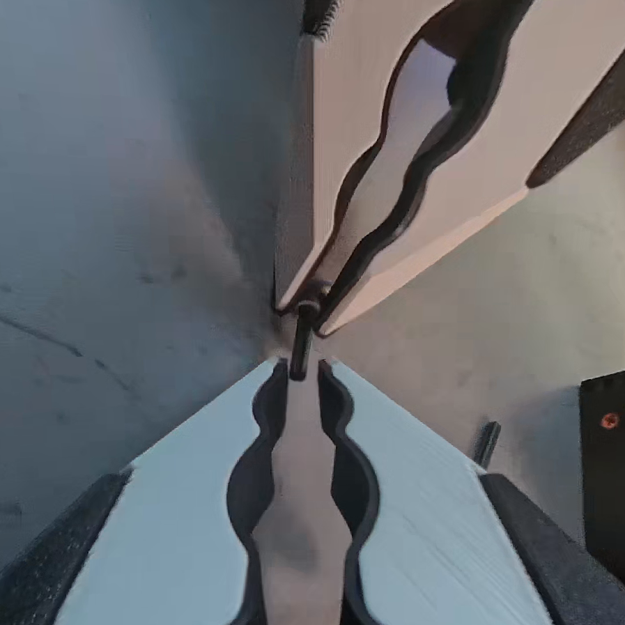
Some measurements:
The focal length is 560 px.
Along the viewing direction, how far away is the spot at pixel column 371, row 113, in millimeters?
140 millimeters
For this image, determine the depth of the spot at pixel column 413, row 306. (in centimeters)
19.9 centimeters
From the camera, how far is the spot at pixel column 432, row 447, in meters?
0.099 meters
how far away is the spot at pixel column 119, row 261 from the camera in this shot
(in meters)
0.143 meters
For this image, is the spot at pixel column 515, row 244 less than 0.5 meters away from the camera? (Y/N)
Y
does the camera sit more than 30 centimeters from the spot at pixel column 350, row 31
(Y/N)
N
